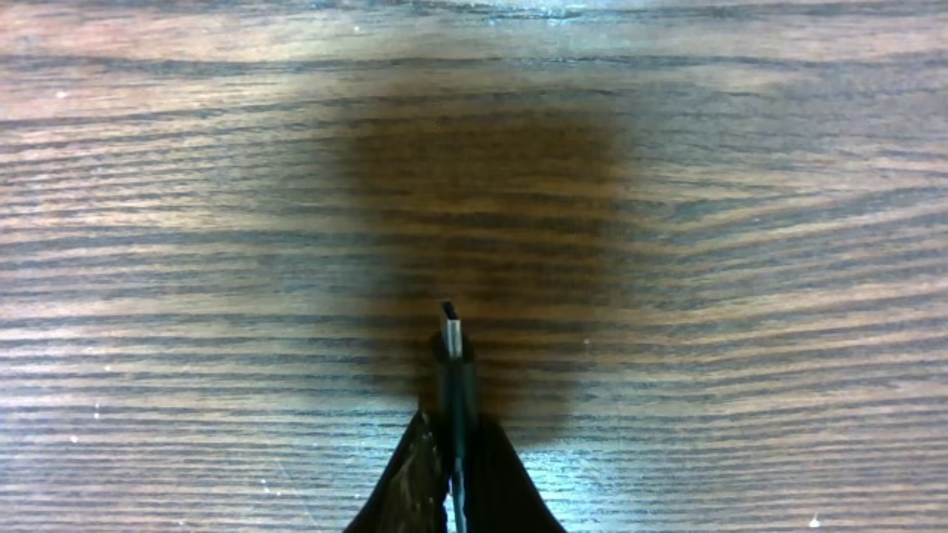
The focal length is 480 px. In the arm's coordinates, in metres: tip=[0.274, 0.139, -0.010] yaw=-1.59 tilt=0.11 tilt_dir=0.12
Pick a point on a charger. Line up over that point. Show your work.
Charger: at (455, 390)
Spot straight below the gripper: (469, 428)
Offset right in the picture ≈ -0.002 m
Offset up in the picture ≈ 0.013 m
Picture right, in the arm's axes = (cos(yaw), sin(yaw)) = (cos(-1.59), sin(-1.59)) = (-0.019, -1.000)
Picture up, in the arm's axes = (-sin(yaw), cos(yaw)) = (1.000, -0.019)
Move = offset right × picture right + offset up × picture up = -0.002 × (-0.019, -1.000) + 0.013 × (1.000, -0.019) = (0.013, 0.002) m
Target = tip + move = (0.274, 0.139) + (0.013, 0.002) = (0.287, 0.141) m
Distance to move = √(0.013² + 0.002²) = 0.013 m
Lined up to begin with (within 0.02 m)? 0.013 < 0.02, so yes
